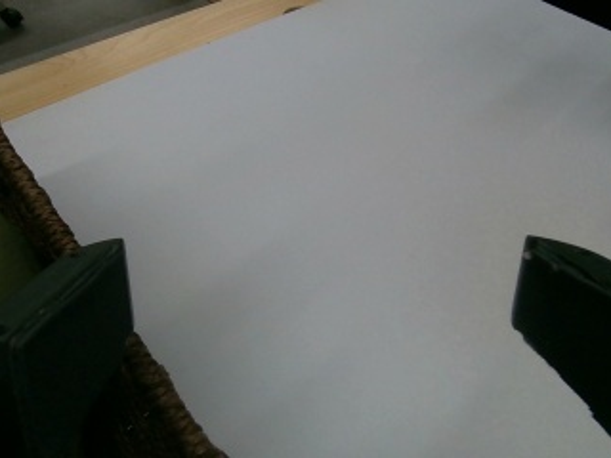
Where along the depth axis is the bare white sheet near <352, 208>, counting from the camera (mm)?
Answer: 292 mm
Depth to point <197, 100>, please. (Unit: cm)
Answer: 34.4 cm
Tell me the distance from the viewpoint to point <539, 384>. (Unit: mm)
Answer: 232 mm
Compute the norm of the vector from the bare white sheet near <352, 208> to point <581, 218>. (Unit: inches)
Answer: 6.7 in
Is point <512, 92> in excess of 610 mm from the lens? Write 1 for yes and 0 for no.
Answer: 0
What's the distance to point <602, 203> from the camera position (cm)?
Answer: 32.7 cm
